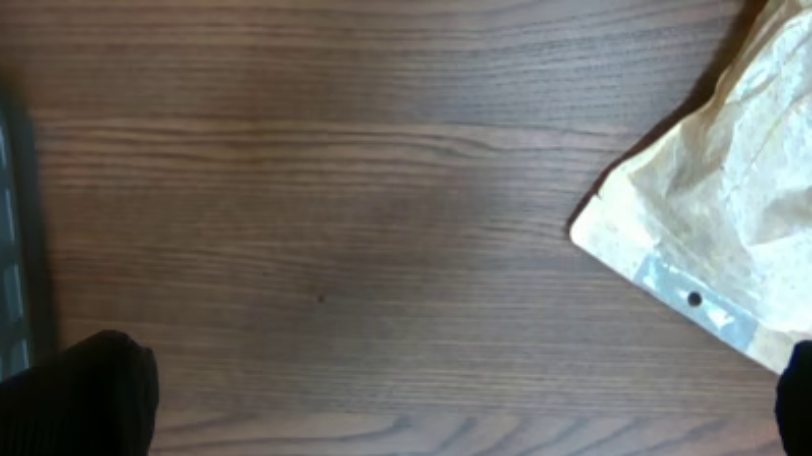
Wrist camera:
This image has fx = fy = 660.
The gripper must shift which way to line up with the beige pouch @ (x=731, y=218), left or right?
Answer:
Right
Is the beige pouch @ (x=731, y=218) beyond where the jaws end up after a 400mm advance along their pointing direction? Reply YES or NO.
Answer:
NO
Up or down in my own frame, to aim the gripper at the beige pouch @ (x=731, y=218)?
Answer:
Down
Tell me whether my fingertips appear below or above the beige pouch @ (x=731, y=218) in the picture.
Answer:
Below
